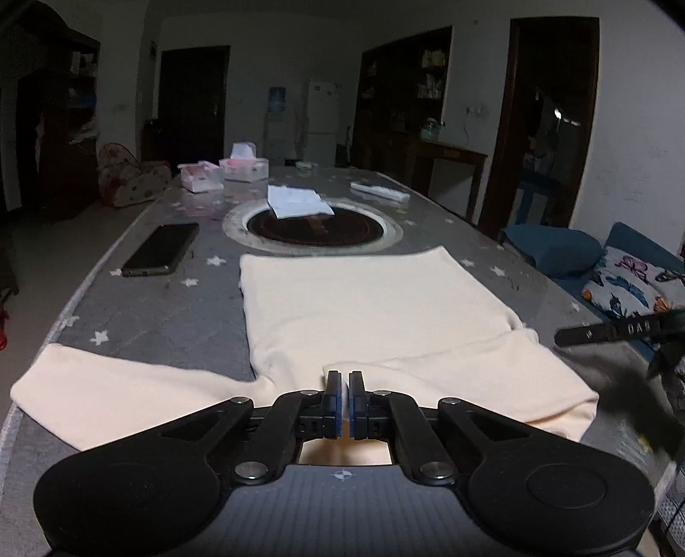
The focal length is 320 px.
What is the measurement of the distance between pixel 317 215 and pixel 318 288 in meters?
0.29

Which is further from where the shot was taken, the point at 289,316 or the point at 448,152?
the point at 448,152

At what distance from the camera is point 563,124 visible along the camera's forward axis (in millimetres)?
2712

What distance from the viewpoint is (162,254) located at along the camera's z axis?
0.37 meters

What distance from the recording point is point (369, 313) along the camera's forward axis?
11.92 inches

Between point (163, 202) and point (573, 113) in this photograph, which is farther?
point (573, 113)

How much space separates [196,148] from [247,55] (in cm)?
159.4

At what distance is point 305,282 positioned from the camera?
33.7cm

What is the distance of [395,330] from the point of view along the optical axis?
285mm

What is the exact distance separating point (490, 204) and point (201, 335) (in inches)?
101.74

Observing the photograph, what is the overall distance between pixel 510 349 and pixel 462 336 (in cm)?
4.9

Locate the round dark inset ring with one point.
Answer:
(315, 229)

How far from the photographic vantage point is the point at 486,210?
2365mm

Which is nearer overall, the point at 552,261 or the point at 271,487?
the point at 271,487

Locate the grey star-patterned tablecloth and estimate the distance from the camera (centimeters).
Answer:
(141, 317), 26.7 centimeters

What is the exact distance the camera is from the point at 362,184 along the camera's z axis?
811 mm

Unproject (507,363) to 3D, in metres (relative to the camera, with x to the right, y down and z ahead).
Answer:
(0.142, 0.055, 0.249)

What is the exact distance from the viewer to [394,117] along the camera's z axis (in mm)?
3578

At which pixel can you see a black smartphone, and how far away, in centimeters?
[161,255], 36.4 centimeters

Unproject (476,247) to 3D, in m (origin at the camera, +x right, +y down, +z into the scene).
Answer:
(0.233, -0.096, 0.525)
